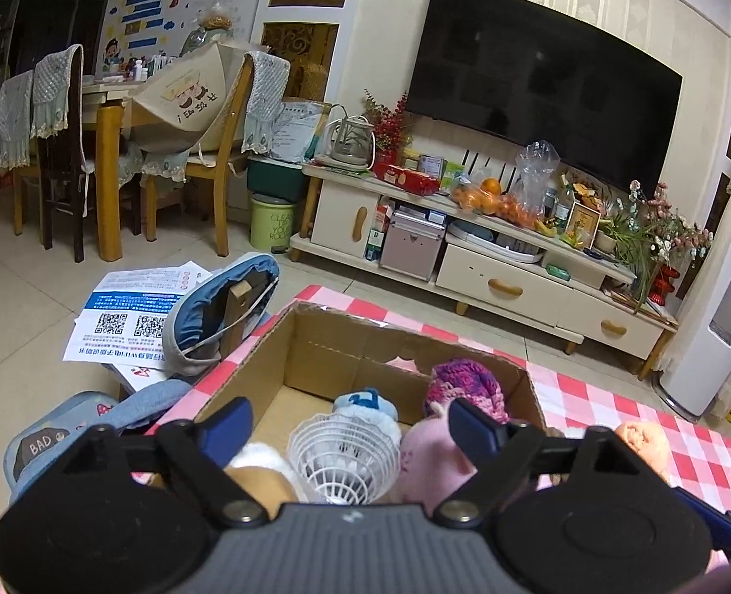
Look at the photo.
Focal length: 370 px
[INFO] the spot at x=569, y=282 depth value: 127 cm
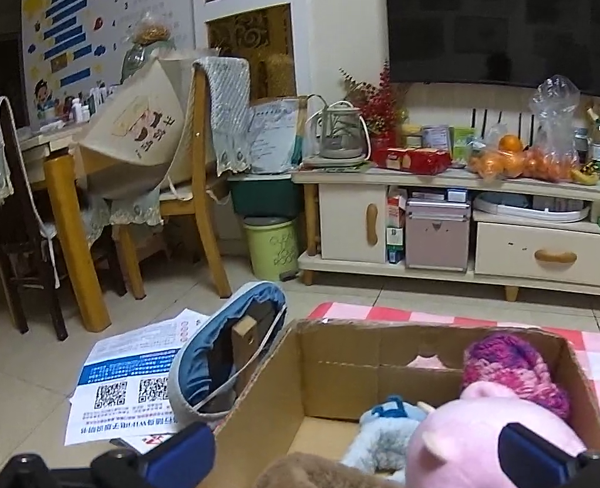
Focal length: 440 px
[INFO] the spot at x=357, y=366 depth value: 32 cm
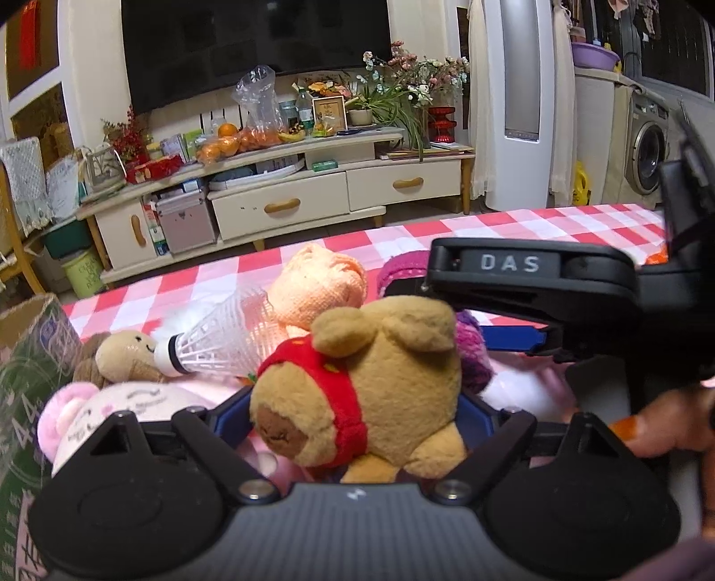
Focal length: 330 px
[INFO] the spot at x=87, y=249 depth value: 111 cm
